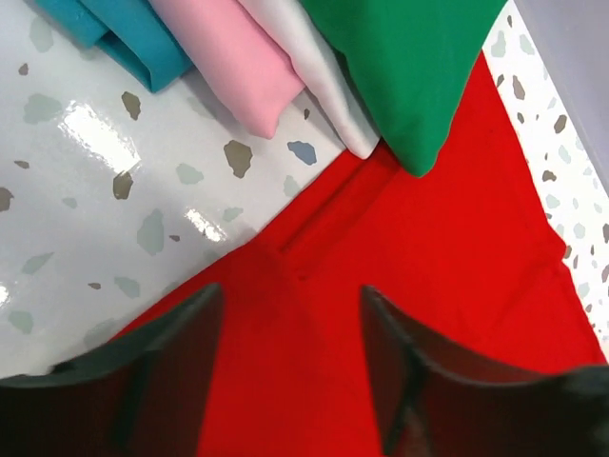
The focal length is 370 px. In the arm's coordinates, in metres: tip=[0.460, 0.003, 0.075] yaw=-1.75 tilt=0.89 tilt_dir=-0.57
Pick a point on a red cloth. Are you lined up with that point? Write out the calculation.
Red cloth: pixel (460, 245)
Where the gripper would land if lowered vertically: (248, 272)
Error right in the image ≈ 0.159 m
Error up in the image ≈ 0.009 m
Image right, in the arm's axes = (cos(yaw), sin(yaw)) = (cos(-1.75), sin(-1.75)) = (-0.178, -0.984)
Image up, in the arm's axes = (-sin(yaw), cos(yaw)) = (0.984, -0.178)
Move = error right · image right + error up · image up = 0.159 · (-0.178, -0.984) + 0.009 · (0.984, -0.178) = (-0.019, -0.158) m
Target = tip + move = (0.460, 0.003) + (-0.019, -0.158) = (0.441, -0.155) m
Length of the move = √((-0.019)² + (-0.158)²) = 0.159 m
Lined up (within 0.02 m)? 0.159 ≥ 0.02, so no
